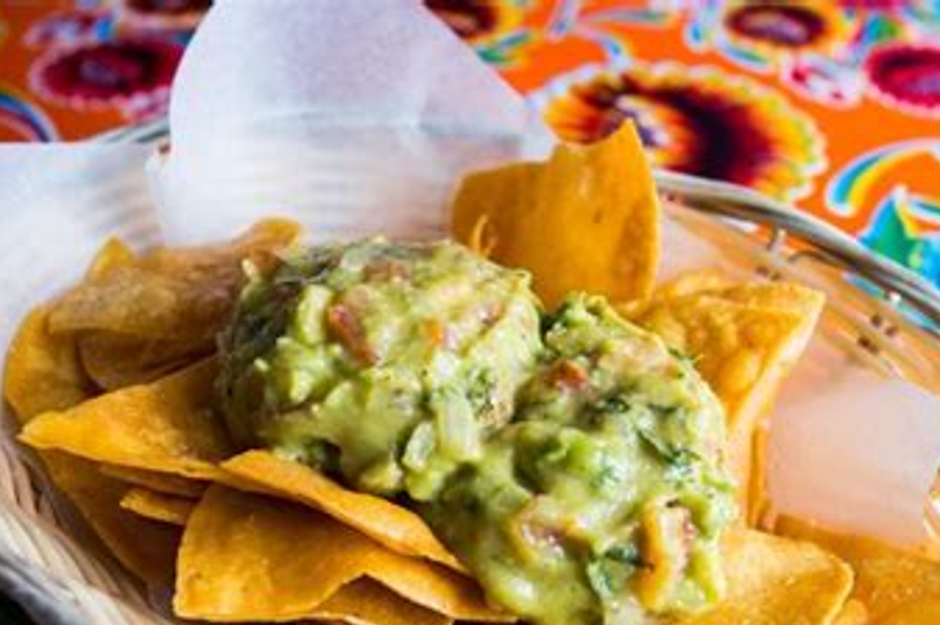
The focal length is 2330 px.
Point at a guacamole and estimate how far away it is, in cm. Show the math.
Location: (492, 425)
Endpoints: (246, 291), (715, 548)
Size in the image = sqrt((715 - 246)**2 + (548 - 291)**2) = 535 px
Physical size ~ 10.5 cm
Distance from the camera = focal length * physical size / size in the image = 2330 * 10.5 / 535 = 45.7 cm
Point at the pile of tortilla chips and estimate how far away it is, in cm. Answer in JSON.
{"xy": [391, 562], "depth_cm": 44.3}
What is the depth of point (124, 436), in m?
0.46
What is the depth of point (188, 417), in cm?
48.2
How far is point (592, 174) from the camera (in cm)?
51.9
